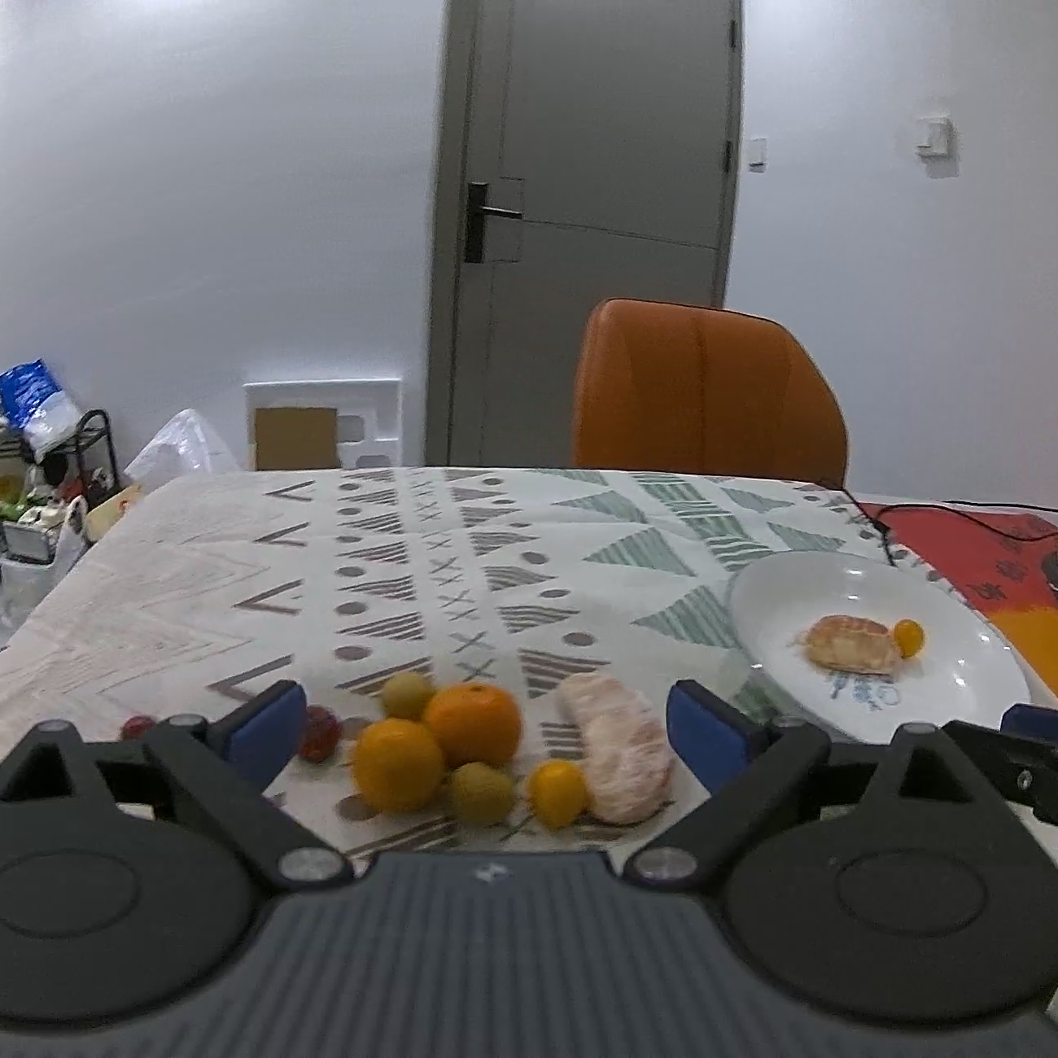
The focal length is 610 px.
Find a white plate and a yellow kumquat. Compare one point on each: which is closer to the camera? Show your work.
White plate: at (968, 692), depth ~ 27.9 cm
Yellow kumquat: at (557, 793), depth ~ 22.6 cm
Depths: 22.6 < 27.9
Closer to the camera: yellow kumquat
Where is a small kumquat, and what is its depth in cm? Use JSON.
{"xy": [908, 636], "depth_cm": 31.6}
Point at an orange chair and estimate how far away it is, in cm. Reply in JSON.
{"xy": [707, 391], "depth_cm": 84.6}
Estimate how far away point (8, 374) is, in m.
1.284
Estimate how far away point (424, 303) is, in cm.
159.0
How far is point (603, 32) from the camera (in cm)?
125.5
